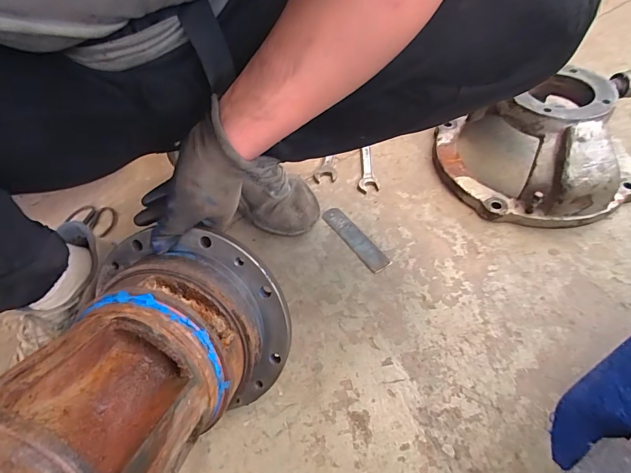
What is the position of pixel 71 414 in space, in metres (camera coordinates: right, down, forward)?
(-0.165, 0.121, 0.253)

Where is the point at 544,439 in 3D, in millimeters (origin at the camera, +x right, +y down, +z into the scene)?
(273, 243, 479)

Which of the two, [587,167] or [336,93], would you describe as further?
[587,167]

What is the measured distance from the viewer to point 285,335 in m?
0.438

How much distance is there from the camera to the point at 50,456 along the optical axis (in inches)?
8.11

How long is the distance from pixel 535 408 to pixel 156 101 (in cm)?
57.1

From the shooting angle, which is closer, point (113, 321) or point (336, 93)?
point (113, 321)

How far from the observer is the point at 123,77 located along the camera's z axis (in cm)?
36.6

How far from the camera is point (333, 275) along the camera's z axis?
62.4 cm

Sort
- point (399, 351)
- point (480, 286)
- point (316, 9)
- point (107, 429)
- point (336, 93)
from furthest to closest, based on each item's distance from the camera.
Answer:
point (480, 286) → point (399, 351) → point (336, 93) → point (316, 9) → point (107, 429)

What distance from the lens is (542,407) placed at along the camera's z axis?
1.618 feet

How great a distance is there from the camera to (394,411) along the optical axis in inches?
19.55

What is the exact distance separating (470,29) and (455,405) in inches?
16.75

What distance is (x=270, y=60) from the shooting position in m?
0.329

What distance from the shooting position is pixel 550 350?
539 millimetres

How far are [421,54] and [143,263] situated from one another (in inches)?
13.46

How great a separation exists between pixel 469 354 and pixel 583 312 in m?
0.179

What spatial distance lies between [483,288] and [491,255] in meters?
0.064

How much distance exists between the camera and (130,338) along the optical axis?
0.335 meters

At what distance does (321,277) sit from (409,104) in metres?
0.306

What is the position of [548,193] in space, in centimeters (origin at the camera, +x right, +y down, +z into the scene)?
(36.2, -6.7, 62.4)

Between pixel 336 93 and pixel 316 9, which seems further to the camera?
pixel 336 93

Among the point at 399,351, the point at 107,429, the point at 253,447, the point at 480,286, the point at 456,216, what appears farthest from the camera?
the point at 456,216
